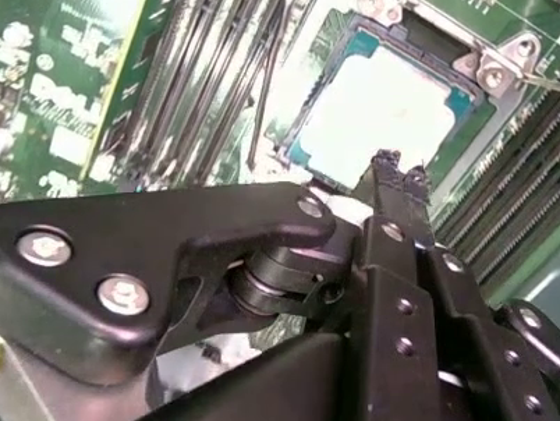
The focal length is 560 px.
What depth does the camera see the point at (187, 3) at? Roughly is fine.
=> 182 mm
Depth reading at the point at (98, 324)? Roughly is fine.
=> 68 mm
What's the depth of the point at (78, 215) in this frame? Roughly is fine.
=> 82 mm
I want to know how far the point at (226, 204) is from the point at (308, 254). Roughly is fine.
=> 19 mm
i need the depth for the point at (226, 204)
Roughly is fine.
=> 103 mm
